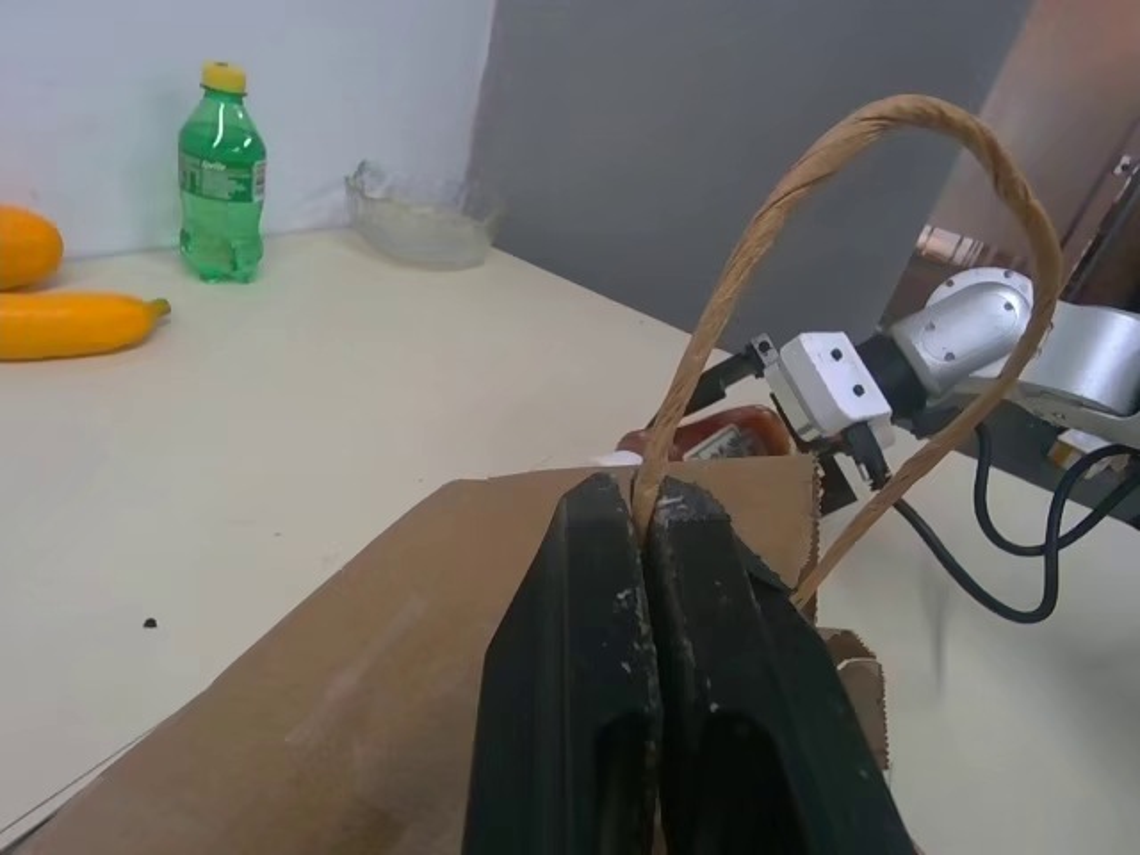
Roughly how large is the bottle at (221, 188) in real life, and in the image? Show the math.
Actual size: about 16.4 cm
Opposite edges: (221, 63), (221, 278)
Apparent size = 278 - 63 = 215 px
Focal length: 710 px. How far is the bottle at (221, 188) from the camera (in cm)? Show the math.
Distance = focal length * actual size / apparent size = 710 * 16.4 / 215 = 54.2 cm
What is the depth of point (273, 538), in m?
0.34
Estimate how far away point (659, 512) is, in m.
0.08
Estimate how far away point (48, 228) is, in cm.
48.7
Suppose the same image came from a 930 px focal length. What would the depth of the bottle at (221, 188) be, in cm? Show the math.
Distance = focal length * actual size / apparent size = 930 * 16.4 / 215 = 70.9 cm
